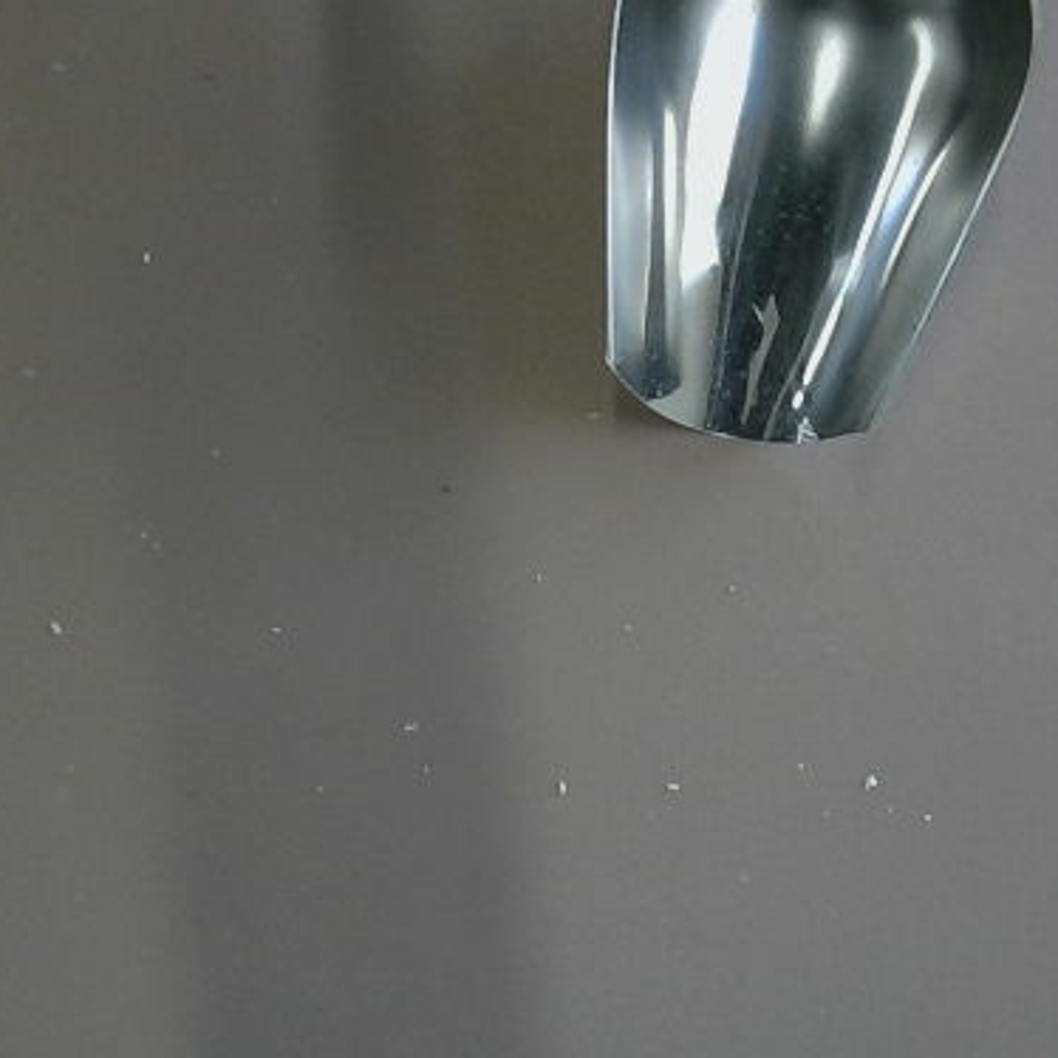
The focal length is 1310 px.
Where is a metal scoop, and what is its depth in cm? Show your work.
Position in the image: (810, 157)
Edges: (609, 56), (1024, 82)
Size in the image = √((1024 − 609)² + (82 − 56)²) = 416 px
Real size ≈ 9.6 cm
Distance from the camera = focal length × real size ÷ size in the image = 1310 × 9.6 ÷ 416 = 30.2 cm
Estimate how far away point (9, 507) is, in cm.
33.7
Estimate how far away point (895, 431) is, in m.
0.340
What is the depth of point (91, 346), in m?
0.337
